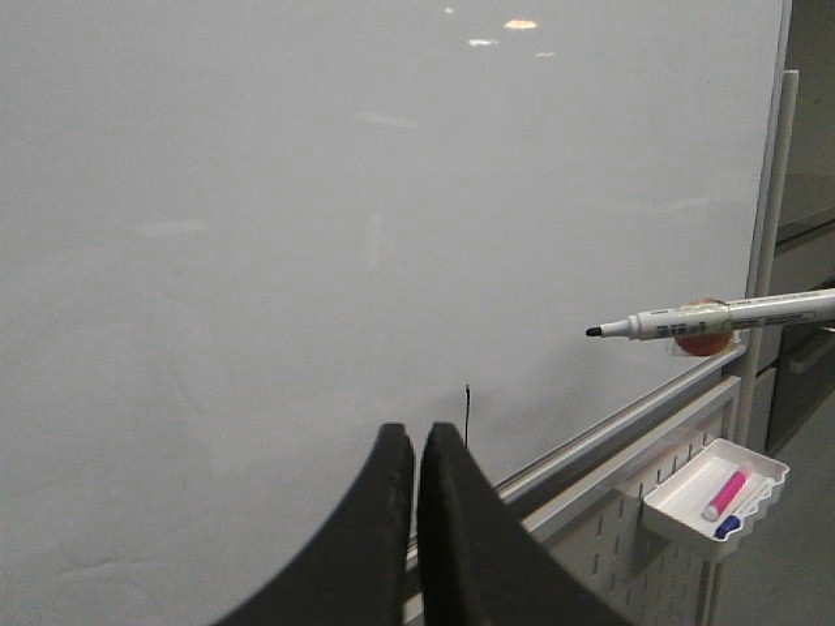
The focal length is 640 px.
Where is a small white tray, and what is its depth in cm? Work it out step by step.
Position in the image: (710, 493)
Edges: (684, 466), (752, 529)
Size in the image = sqrt((752 - 684)**2 + (529 - 466)**2) = 93 px
True size ~ 9.1 cm
Depth = focal length * true size / size in the image = 640 * 9.1 / 93 = 62.6 cm
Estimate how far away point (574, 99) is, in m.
0.449
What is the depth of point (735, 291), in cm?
71.2
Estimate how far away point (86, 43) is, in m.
0.240
